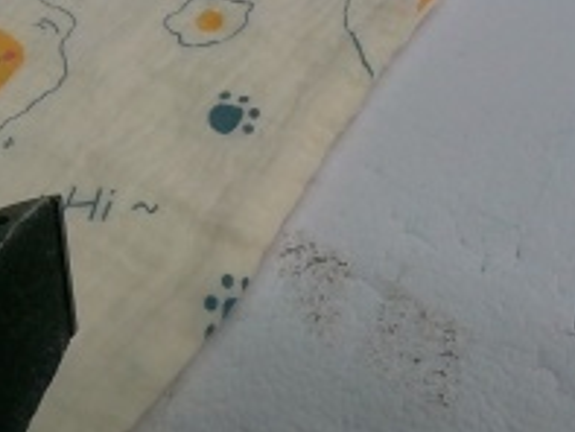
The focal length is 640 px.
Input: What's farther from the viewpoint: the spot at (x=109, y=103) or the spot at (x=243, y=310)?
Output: the spot at (x=109, y=103)
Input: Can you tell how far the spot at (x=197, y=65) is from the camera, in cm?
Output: approximately 19.9cm
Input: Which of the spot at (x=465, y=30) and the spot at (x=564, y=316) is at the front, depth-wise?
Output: the spot at (x=564, y=316)
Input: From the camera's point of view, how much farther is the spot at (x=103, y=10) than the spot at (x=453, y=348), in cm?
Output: approximately 7.1cm
